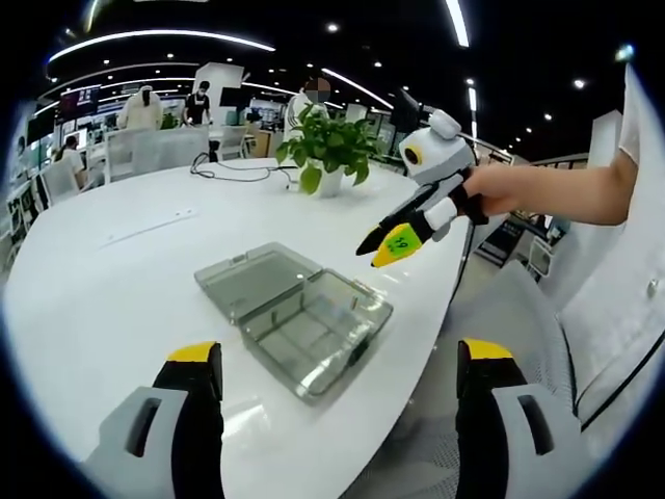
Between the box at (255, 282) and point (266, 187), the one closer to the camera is the box at (255, 282).
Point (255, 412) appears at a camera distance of 16.0 cm.
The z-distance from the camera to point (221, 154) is 240.8 cm.
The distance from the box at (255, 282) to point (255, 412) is 17.6 cm.
